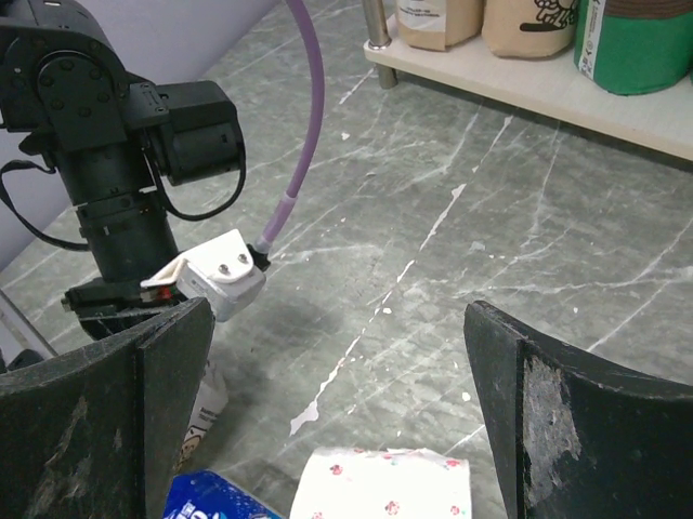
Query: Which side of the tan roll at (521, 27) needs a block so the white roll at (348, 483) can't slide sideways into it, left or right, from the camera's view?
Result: left
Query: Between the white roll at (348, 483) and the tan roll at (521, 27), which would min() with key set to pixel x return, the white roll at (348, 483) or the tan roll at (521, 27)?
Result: the white roll
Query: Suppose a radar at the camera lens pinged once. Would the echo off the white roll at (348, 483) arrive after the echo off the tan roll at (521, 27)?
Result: no
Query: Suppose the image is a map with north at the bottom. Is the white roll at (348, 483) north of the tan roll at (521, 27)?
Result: yes
